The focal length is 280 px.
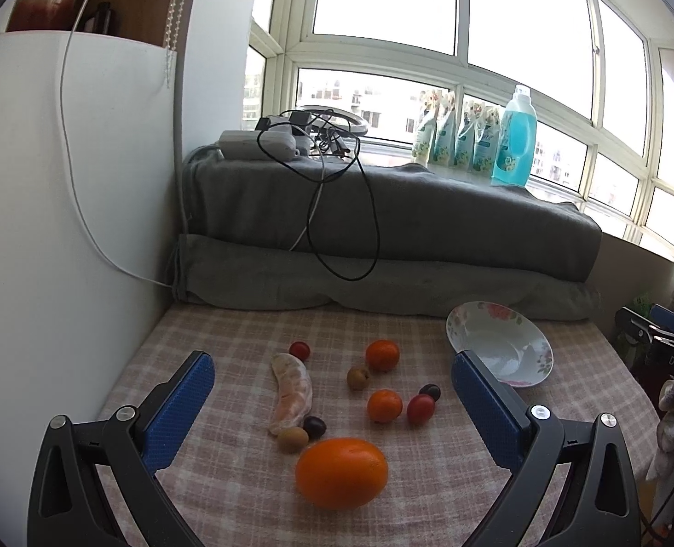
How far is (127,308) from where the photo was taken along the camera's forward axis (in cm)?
29.7

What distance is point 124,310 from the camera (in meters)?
0.290

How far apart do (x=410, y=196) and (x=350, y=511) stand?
0.398 metres

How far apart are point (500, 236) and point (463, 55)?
3.150ft

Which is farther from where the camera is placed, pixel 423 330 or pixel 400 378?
pixel 423 330

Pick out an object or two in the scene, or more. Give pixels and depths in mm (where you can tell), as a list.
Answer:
- peeled citrus segment (293, 395): 271 mm
- white wall panel (63, 195)
- checked tablecloth (228, 333): 362 mm
- large orange (341, 472): 168 mm

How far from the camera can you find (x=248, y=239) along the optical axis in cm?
43.7

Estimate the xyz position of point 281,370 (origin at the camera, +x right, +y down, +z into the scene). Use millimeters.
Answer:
(-64, 112, 309)

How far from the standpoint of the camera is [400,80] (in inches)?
36.91

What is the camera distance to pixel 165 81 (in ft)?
0.926

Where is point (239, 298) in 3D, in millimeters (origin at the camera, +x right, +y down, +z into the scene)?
(-146, 37, 403)

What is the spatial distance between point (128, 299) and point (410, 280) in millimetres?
403

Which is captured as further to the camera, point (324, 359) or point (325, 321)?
point (325, 321)

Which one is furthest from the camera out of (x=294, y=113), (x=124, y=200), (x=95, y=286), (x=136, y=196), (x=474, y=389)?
(x=294, y=113)

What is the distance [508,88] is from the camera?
0.860 meters

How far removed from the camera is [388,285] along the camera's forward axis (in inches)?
16.27

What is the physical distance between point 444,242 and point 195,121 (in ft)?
1.529

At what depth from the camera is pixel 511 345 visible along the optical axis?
371 mm
